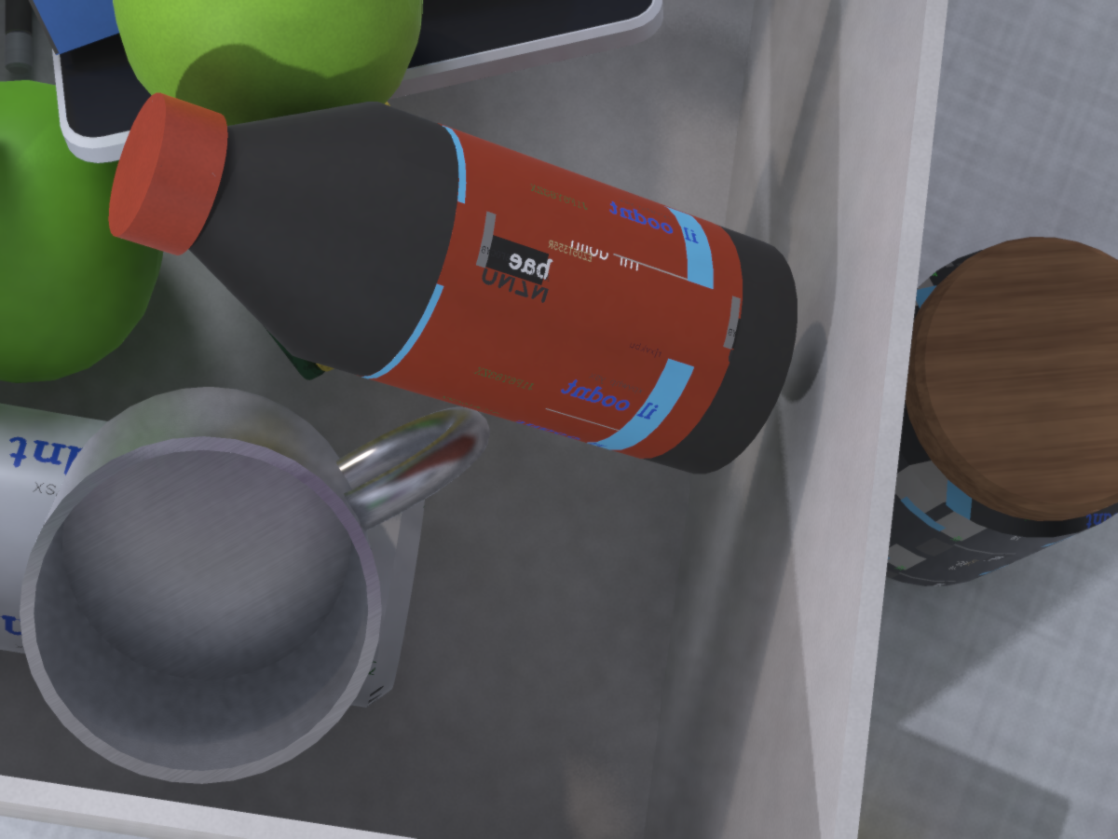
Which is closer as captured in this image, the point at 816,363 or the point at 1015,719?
the point at 816,363

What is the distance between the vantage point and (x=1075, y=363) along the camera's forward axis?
0.52 m

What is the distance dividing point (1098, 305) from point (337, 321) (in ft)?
0.71

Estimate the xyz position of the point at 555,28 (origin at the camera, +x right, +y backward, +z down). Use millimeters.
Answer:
(-1, -486, -93)

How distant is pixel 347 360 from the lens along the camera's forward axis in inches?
16.60

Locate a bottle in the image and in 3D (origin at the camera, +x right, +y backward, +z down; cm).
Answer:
(471,273), at (-1.8, -41.3, -2.9)

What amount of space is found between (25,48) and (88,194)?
10.2 centimetres

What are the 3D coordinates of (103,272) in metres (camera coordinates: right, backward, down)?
(-0.120, -0.542, -0.039)

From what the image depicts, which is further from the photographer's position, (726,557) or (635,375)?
(726,557)

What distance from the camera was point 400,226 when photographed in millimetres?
406

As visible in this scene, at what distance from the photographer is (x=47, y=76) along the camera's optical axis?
2.041 feet

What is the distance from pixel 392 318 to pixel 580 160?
23.7cm

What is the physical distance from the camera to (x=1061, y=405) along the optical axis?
20.48 inches

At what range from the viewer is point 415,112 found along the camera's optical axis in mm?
635

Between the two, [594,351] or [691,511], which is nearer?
[594,351]

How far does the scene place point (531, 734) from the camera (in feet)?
1.96

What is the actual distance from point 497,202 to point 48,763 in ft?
0.82

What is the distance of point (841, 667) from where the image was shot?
1.311 feet
